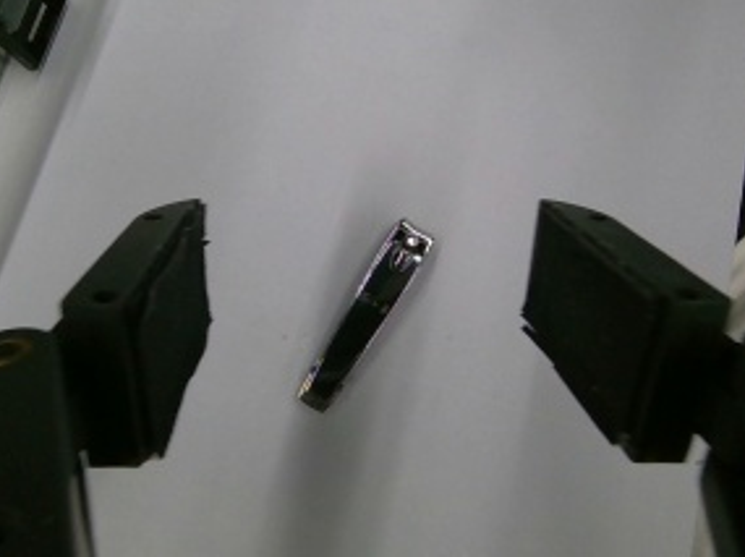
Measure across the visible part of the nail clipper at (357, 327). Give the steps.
Actual size ≈ 5.7 cm
Opposite edges: (310, 407), (418, 227)
Size in the image = sqrt((418 - 310)^2 + (407 - 227)^2) = 210 px
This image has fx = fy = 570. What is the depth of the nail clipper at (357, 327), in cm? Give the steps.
Depth = focal length * actual size / size in the image = 570 * 5.7 / 210 = 15.5 cm
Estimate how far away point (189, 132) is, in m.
0.168
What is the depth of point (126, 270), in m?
0.077
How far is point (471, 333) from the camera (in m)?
0.163
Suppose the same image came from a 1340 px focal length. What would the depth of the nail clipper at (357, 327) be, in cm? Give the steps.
Depth = focal length * actual size / size in the image = 1340 * 5.7 / 210 = 36.4 cm
